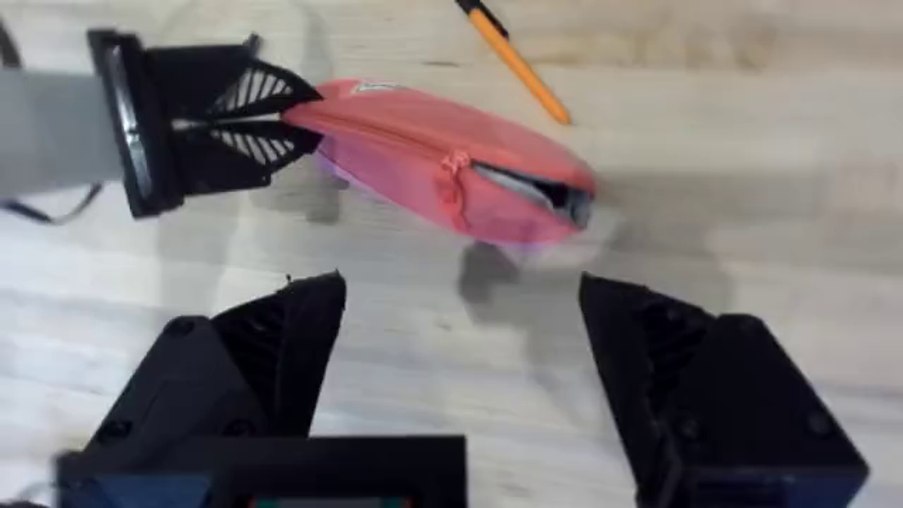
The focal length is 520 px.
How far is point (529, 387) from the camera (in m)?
0.406
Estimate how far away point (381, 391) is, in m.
0.434
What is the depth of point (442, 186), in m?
0.332
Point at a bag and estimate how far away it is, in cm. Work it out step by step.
Position in the image: (409, 150)
Edge pixels: (295, 107), (590, 216)
Span in pixels = √((590 - 295)² + (216 - 107)²) = 314 px
Real span ≈ 21.3 cm
Depth = focal length × real span / span in pixels = 520 × 21.3 / 314 = 35.3 cm
